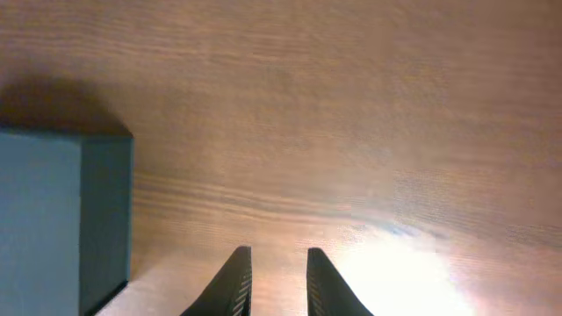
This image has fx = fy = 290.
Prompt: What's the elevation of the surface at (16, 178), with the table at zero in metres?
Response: It's 0.084 meters up.

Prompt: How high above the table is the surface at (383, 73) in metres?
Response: It's 0.000 meters up.

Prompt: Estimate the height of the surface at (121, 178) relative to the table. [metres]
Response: It's 0.022 meters up.

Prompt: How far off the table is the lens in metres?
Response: The camera is at 0.319 meters.

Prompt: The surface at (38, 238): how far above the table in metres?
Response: Its height is 0.084 meters.

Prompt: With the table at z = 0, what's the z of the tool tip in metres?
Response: I'd estimate 0.228 meters.

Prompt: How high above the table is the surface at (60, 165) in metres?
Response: It's 0.084 meters up.

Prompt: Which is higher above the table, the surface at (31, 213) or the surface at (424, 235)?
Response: It's the surface at (31, 213).

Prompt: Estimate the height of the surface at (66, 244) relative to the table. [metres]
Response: Its height is 0.083 meters.

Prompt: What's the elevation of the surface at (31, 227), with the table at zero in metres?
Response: Its height is 0.084 meters.

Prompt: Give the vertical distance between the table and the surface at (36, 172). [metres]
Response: It's 0.084 meters up.

